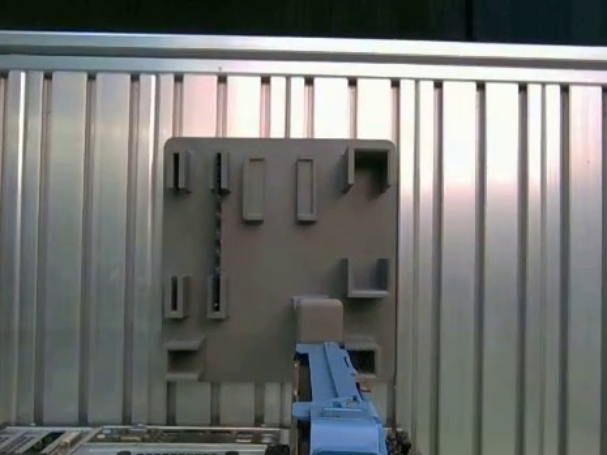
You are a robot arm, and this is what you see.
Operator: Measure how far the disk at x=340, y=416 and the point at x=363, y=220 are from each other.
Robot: roughly 33 centimeters
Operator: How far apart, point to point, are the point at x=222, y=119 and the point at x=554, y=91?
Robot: roughly 31 centimeters
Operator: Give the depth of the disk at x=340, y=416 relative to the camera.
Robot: roughly 14 centimeters
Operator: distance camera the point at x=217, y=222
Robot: roughly 45 centimeters
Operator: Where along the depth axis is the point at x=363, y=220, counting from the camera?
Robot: roughly 46 centimeters
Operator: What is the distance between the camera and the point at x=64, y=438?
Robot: roughly 41 centimeters
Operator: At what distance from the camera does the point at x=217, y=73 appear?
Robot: roughly 48 centimeters
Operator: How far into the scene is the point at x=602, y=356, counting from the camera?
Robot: roughly 47 centimeters
